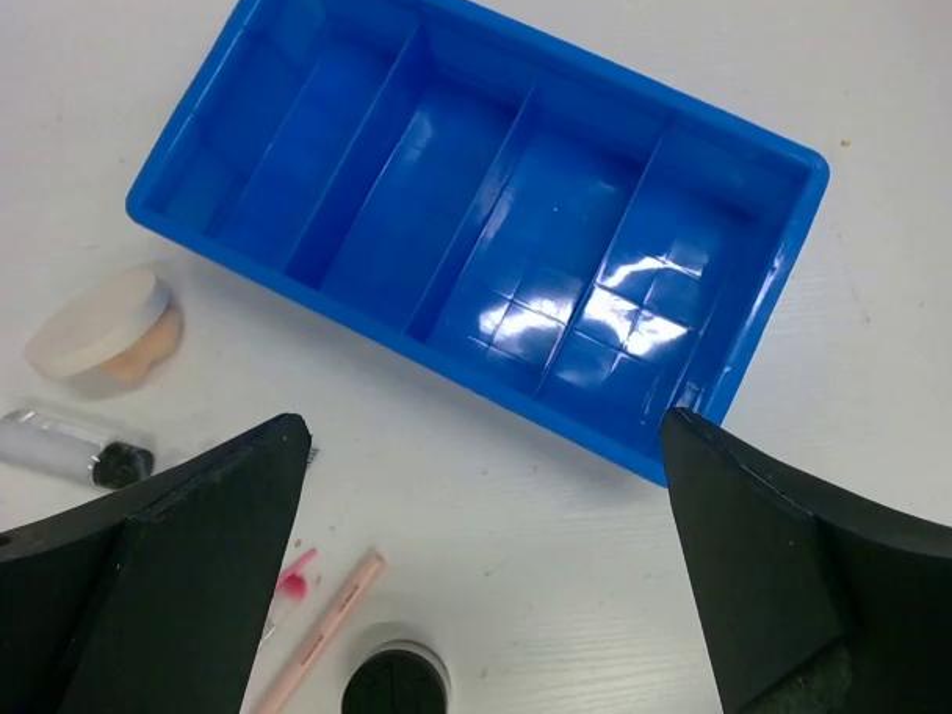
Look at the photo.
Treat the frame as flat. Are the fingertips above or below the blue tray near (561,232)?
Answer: below
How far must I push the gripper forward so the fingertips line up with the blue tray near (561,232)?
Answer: approximately 9.5in
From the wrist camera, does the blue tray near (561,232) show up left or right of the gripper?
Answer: right
